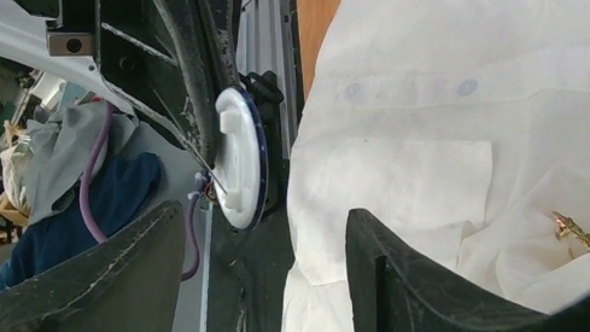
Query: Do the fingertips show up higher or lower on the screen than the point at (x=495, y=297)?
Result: higher
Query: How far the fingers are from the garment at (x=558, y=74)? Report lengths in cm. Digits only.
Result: 22.4
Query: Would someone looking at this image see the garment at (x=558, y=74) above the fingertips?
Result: yes
